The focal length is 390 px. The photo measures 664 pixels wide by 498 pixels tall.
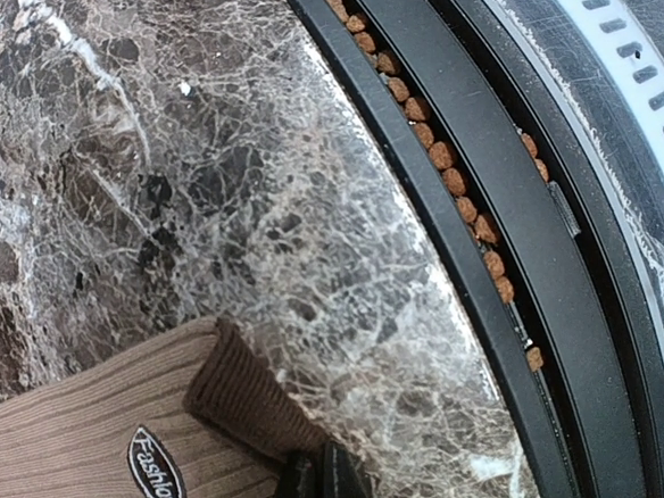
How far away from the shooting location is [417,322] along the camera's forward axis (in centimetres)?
10.0

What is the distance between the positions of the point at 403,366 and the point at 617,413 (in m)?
0.08

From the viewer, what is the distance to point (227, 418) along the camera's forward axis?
0.317ft

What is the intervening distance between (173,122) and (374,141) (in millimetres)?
59

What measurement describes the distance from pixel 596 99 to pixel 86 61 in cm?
17.4

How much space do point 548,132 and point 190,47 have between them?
0.377ft

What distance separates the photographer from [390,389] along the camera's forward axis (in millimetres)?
98

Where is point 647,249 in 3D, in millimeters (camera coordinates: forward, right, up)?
(97, 101, 1)

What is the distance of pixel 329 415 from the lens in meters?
0.10

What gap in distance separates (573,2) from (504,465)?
16.0cm

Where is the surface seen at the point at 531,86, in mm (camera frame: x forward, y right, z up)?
(105, 63, 51)

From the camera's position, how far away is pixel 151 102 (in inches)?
4.18

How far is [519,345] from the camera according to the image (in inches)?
3.90

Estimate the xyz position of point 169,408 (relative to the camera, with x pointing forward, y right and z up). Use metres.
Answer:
(0.098, -0.046, -0.045)

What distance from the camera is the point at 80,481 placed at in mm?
93

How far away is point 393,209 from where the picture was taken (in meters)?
0.10

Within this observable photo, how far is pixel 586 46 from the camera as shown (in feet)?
0.34
